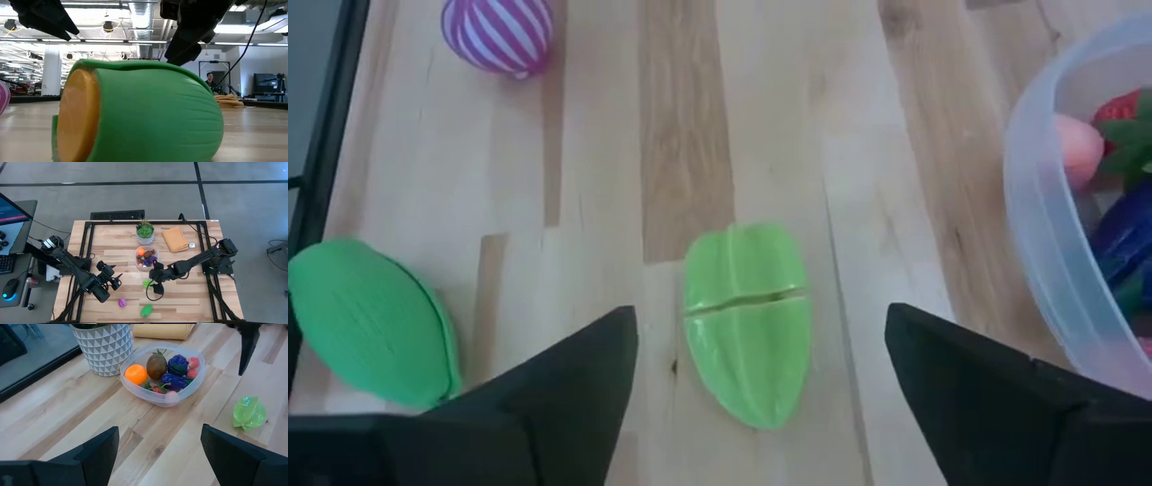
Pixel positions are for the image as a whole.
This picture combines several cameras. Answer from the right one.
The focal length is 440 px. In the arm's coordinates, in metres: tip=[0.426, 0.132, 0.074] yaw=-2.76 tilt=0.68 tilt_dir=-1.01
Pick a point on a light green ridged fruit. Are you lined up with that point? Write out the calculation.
Light green ridged fruit: pixel (747, 292)
Spot straight below the gripper: (770, 339)
Error right in the image ≈ -0.008 m
Error up in the image ≈ 0.017 m
Image right, in the arm's axes = (cos(yaw), sin(yaw)) = (cos(-2.76), sin(-2.76)) = (-0.928, -0.372)
Image up, in the arm's axes = (-sin(yaw), cos(yaw)) = (0.372, -0.928)
Move = error right × image right + error up × image up = -0.008 × (-0.928, -0.372) + 0.017 × (0.372, -0.928) = (0.014, -0.013) m
New position = tip + move = (0.426, 0.132) + (0.014, -0.013) = (0.440, 0.119) m
Distance to move = √(0.014² + (-0.013)²) = 0.019 m
Lined up (within 0.02 m)? 0.019 < 0.02, so yes
